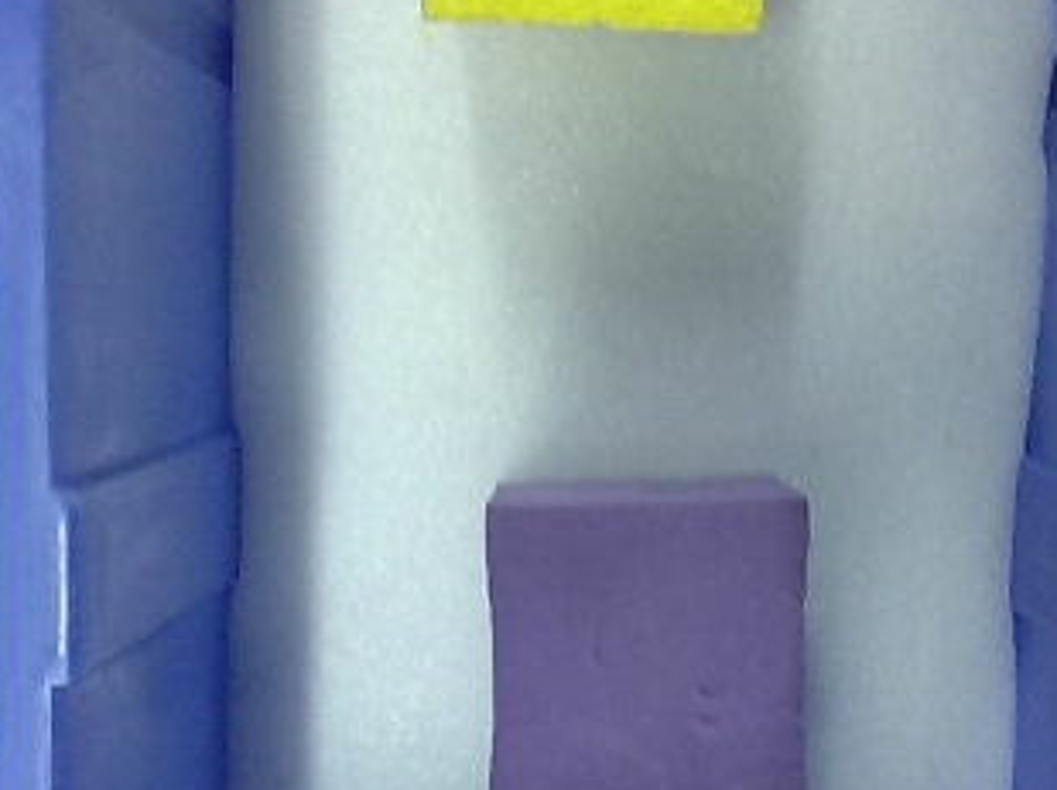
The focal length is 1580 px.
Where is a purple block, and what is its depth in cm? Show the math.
Location: (648, 600)
Edge pixels: (494, 658), (802, 658)
Apparent span = 802 - 494 = 308 px
Physical span ≈ 5.5 cm
Depth = focal length × physical span / apparent span = 1580 × 5.5 / 308 = 28.2 cm
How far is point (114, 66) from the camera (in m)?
0.26
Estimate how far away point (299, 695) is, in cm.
34.1
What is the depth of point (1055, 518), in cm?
31.2
